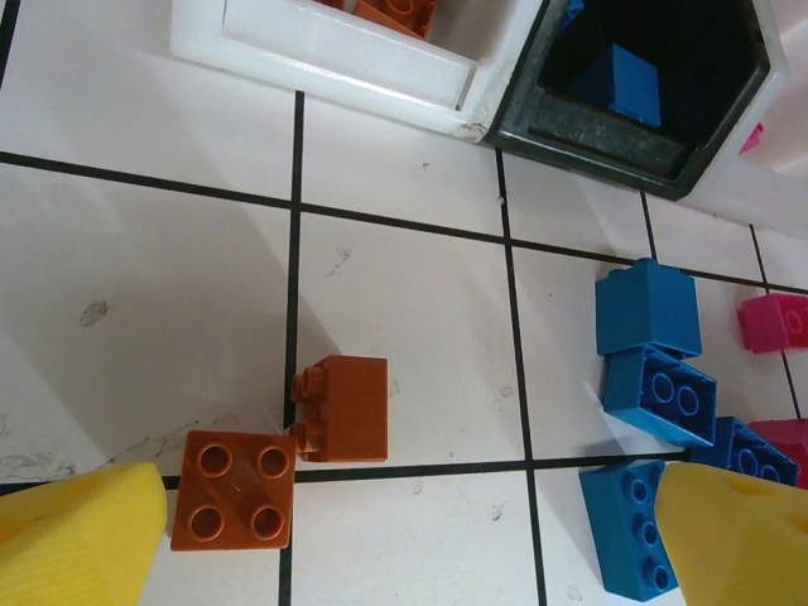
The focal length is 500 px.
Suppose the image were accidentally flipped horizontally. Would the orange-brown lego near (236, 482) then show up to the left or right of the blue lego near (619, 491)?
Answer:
right
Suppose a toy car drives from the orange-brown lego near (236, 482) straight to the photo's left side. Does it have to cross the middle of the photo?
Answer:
no
